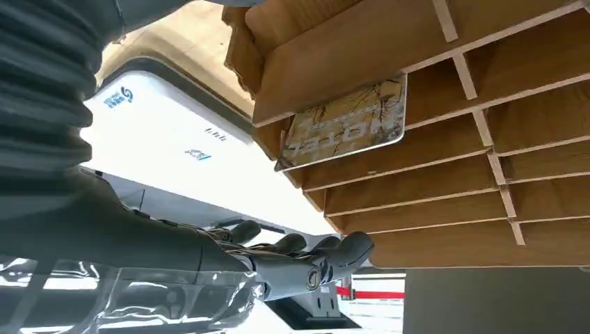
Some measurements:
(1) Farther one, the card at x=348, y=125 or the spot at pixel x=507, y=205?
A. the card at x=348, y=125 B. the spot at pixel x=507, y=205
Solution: B
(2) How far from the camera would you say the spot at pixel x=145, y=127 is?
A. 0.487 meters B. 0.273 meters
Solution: B
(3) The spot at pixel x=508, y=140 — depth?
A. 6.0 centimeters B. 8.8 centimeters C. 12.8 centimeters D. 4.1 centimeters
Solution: C
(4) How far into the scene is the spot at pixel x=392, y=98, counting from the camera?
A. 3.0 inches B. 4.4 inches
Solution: B
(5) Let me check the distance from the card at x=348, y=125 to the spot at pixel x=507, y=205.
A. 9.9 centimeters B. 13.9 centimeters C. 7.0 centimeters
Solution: A
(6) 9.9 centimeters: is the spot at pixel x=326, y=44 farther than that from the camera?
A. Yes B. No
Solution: A
